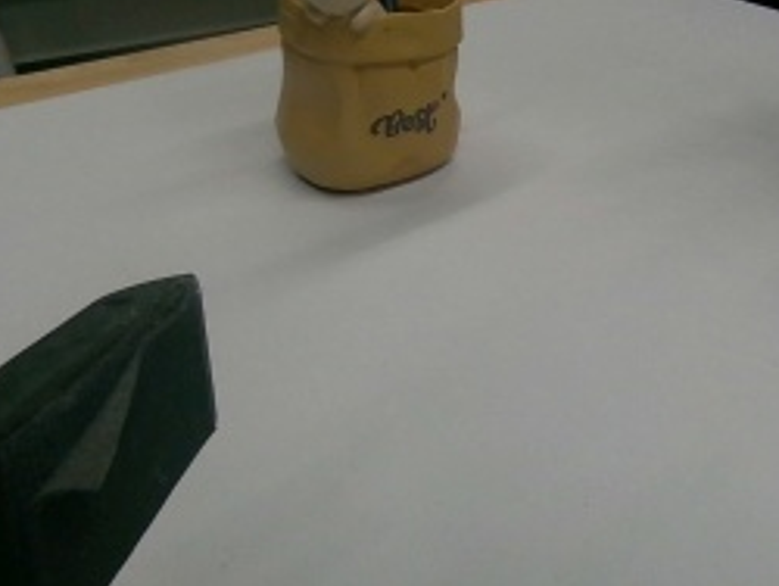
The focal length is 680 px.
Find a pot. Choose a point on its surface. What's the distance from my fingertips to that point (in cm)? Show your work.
Where the fingertips would meet: pixel (529, 313), depth ≈ 11.4 cm
Pot: pixel (369, 88), depth ≈ 27.4 cm
Ahead = object depth − fingertip depth = 27.4 − 11.4 = 16.0 cm
Right of the fingertips ≈ -5.1 cm
Down from the fingertips ≈ -8.0 cm
Straight-line distance = √(ahead² + right² + down²) = √(16.0² + (-5.1)² + (-8.0)²) = 18.6 cm
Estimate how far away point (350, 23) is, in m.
0.257
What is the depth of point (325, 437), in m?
0.196
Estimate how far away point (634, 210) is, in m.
0.307
